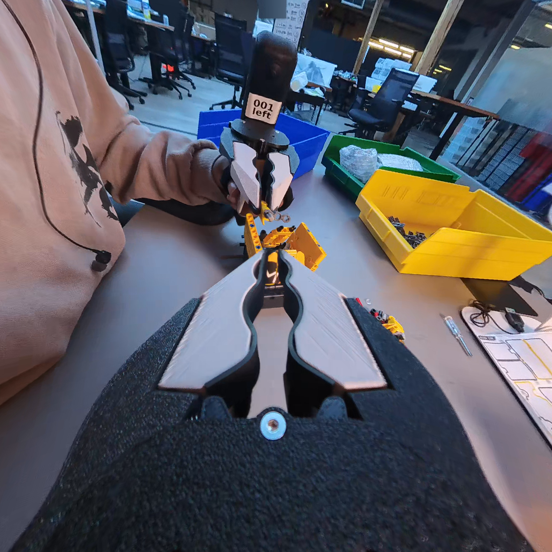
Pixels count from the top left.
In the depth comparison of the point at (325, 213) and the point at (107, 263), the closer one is the point at (107, 263).
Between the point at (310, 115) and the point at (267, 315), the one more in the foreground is the point at (267, 315).
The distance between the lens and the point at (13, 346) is 15.3 centimeters.
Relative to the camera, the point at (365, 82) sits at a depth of 359.2 centimeters.
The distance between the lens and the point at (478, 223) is 52.7 centimeters.
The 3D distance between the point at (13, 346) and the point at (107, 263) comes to 12.6 centimeters.
